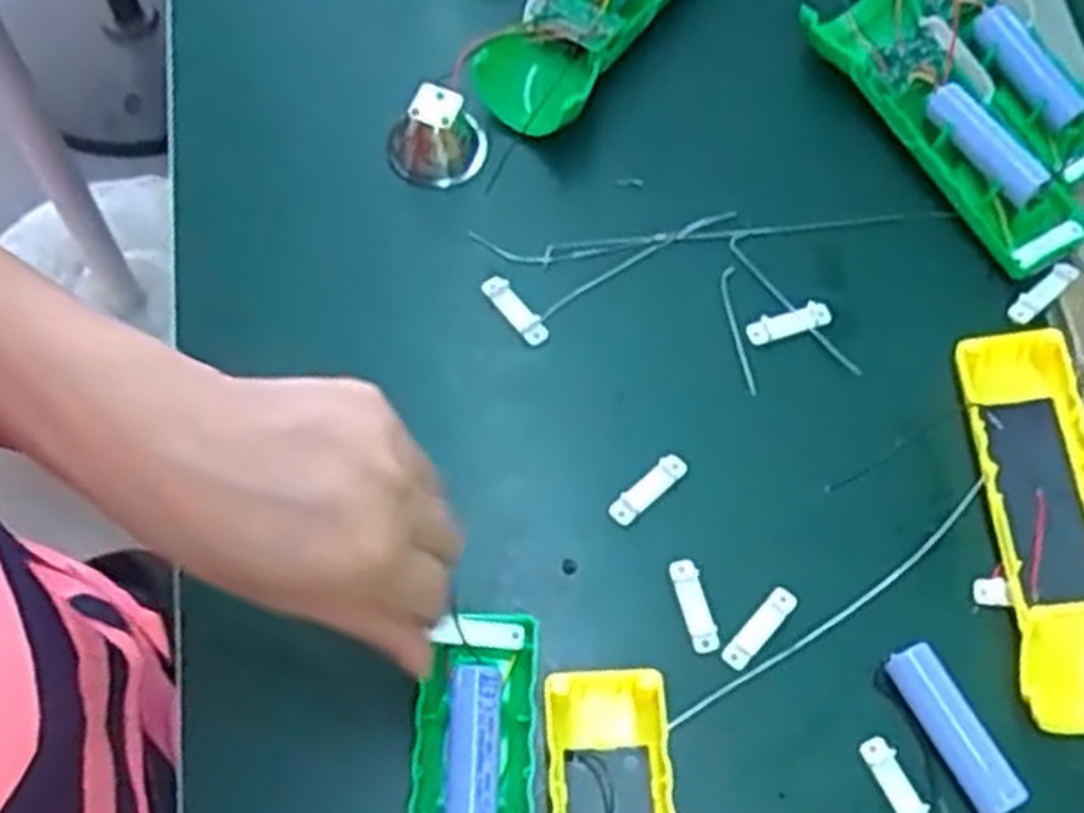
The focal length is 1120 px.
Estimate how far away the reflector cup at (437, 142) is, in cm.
50.5
